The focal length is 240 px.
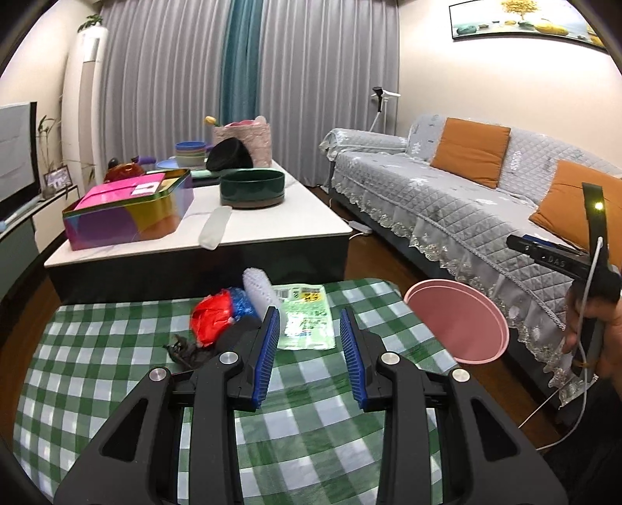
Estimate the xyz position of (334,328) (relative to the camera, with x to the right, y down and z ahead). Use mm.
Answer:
(33, 108, 334)

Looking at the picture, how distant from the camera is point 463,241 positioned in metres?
0.695

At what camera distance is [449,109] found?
1400 millimetres

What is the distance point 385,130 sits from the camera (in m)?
2.104

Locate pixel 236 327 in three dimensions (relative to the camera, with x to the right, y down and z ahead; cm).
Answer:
(-9.2, 9.1, 27.5)

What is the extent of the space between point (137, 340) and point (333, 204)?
1.681m

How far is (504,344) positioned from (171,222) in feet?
2.112

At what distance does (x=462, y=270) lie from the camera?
0.702 meters

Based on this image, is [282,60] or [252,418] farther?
[282,60]

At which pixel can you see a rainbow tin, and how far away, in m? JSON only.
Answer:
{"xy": [128, 210], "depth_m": 0.290}

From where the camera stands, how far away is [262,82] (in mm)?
1662

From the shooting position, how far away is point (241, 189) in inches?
17.08

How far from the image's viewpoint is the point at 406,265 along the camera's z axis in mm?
1089

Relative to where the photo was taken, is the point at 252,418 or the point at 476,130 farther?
the point at 476,130

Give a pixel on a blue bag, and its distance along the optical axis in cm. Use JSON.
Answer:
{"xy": [241, 305], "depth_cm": 32.7}

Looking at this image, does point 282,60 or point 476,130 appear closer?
point 476,130

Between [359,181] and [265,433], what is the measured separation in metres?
1.360

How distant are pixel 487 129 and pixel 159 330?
1.677 m

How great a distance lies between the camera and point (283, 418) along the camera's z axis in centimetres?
21.0
